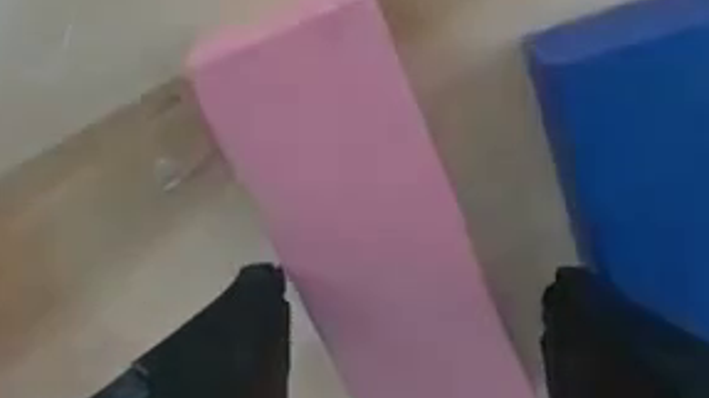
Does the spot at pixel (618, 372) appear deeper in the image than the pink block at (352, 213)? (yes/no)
No.
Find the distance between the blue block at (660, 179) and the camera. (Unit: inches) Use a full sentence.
The camera sees the blue block at (660, 179) at a depth of 4.0 inches.
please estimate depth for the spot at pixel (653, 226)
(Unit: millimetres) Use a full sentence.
The camera is separated from the spot at pixel (653, 226) by 105 millimetres.
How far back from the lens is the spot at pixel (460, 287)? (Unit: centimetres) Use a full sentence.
The spot at pixel (460, 287) sits 11.3 centimetres from the camera.
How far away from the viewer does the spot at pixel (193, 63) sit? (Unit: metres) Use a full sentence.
Relative to the camera, the spot at pixel (193, 63) sits at a depth of 0.101 metres.
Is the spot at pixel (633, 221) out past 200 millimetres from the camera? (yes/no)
No.
